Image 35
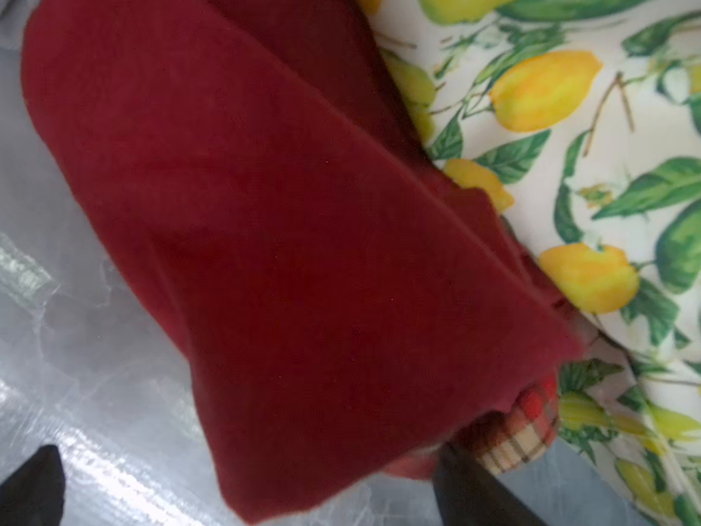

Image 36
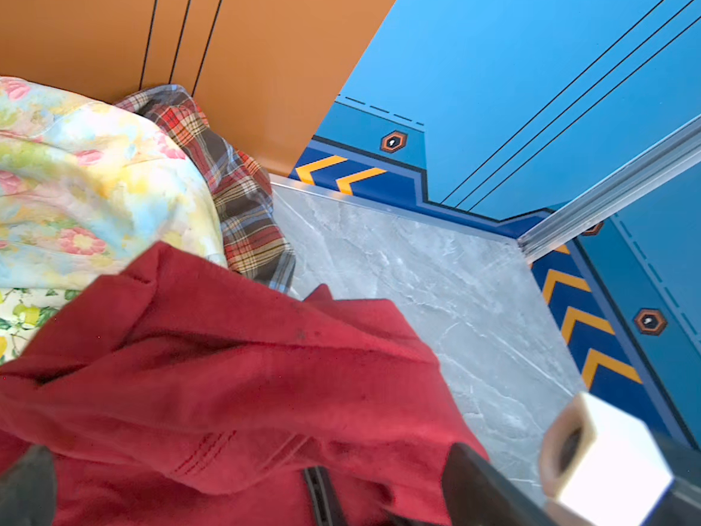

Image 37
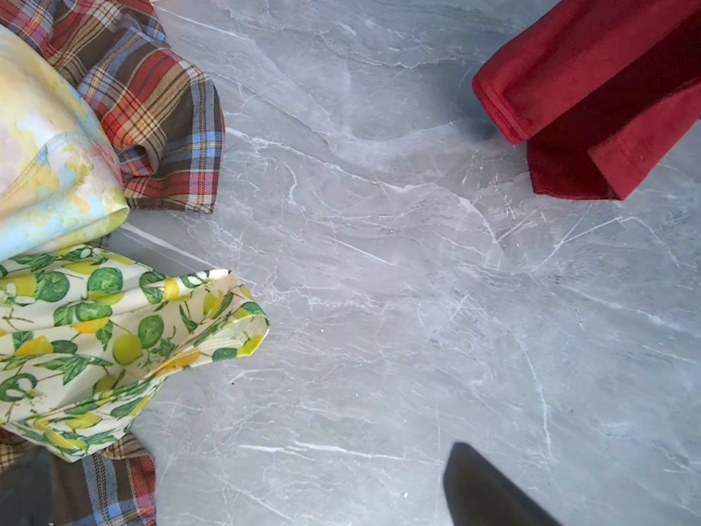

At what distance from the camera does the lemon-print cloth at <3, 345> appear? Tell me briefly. It's about 19.6cm away.
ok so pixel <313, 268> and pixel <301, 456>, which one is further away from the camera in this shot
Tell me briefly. Pixel <313, 268> is farther.
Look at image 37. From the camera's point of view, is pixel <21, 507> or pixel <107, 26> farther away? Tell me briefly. pixel <107, 26>
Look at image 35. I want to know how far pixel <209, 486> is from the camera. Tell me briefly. Maybe 15.1cm.
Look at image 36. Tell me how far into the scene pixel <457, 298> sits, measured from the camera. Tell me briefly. Somewhere near 76.5cm.
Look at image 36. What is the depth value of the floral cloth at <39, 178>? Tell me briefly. It's about 35.2cm away.
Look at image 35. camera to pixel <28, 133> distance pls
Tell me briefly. 10.4cm.
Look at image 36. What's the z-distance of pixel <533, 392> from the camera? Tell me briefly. Around 74.9cm.
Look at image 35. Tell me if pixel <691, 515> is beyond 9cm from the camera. Yes
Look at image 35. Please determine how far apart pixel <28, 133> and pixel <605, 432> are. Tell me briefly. I get 22.5cm.
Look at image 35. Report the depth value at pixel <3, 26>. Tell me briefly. Somewhere near 8.9cm.
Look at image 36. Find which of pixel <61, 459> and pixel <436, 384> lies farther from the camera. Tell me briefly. The farther one is pixel <61, 459>.
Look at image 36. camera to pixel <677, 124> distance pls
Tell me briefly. That's 81.3cm.
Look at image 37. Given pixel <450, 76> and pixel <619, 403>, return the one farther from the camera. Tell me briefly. Pixel <450, 76>, it's more distant.
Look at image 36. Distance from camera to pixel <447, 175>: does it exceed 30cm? Yes
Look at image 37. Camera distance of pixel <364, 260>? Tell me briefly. The camera is 37.4cm from pixel <364, 260>.
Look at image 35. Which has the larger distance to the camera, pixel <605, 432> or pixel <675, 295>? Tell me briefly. Pixel <605, 432>, it's more distant.
